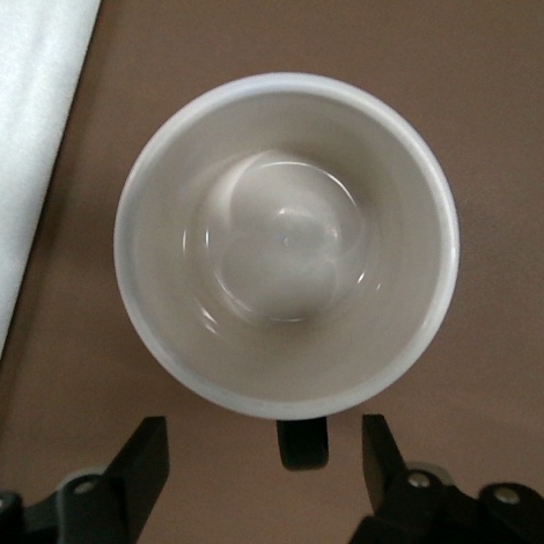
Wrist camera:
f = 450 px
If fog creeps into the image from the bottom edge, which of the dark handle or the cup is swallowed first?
the dark handle

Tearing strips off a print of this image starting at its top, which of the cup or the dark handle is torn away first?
the cup

